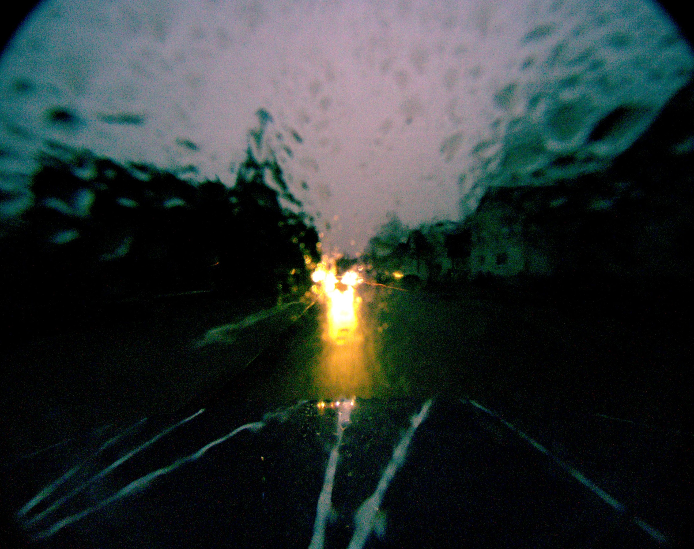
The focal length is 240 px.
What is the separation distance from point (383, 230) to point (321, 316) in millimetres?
36481

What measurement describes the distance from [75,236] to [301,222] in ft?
46.7

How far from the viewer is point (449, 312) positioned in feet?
36.5

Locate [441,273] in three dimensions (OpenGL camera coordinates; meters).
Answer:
(13.42, 0.58, -35.15)

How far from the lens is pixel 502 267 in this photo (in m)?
23.4

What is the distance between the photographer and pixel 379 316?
31.6 feet

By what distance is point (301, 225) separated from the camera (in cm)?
2183

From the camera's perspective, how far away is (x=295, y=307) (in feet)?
38.0

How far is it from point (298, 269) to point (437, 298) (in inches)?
493

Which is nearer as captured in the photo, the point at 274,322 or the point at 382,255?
the point at 274,322

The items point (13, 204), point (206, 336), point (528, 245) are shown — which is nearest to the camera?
point (206, 336)

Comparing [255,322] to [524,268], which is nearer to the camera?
[255,322]

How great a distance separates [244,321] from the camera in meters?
8.29

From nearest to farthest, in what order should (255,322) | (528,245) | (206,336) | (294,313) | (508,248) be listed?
(206,336) → (255,322) → (294,313) → (528,245) → (508,248)

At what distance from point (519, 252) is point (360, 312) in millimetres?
17578

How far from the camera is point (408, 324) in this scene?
8.22m

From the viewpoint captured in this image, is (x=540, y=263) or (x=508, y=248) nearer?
(x=540, y=263)

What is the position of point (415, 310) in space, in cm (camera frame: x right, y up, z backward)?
(325, -159, -1180)

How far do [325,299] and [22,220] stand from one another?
16354 mm

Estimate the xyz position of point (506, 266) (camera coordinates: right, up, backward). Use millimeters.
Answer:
(14571, 1027, -22395)

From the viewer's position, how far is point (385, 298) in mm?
16594

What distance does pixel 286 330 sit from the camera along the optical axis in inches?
293

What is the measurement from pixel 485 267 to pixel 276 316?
24.0 metres
